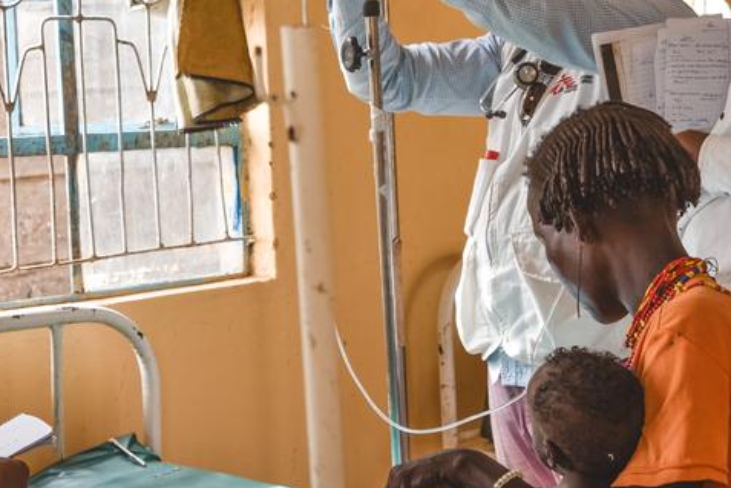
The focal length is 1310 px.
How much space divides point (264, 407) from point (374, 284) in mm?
515

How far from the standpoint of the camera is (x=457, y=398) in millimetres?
4159

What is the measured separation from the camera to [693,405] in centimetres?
143

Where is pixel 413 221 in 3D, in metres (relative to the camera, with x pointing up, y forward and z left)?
(0.07, 4.09, -0.15)

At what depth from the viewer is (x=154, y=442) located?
3296mm

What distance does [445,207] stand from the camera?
4177mm

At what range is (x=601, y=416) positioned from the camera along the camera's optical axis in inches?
57.9

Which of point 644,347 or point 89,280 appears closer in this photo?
point 644,347

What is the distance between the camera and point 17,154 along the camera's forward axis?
341cm

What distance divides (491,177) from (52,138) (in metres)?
1.45

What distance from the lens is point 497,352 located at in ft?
8.35

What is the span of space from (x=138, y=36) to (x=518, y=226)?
1.56 metres

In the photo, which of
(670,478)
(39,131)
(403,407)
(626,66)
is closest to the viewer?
(670,478)

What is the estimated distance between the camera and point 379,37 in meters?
2.60

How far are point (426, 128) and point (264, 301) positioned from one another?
2.61ft

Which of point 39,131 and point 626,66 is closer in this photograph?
point 626,66

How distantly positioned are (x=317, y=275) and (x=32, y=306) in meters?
2.69

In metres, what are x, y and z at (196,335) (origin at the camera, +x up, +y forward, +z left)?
(-0.25, 3.61, 0.46)

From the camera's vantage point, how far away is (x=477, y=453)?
1858 millimetres

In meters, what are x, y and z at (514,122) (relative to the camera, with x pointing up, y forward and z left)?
(0.24, 2.55, -0.29)

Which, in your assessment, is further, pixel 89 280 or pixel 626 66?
pixel 89 280

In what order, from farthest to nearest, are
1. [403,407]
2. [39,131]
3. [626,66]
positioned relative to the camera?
[39,131] > [403,407] > [626,66]

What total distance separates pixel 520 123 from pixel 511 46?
0.29 meters
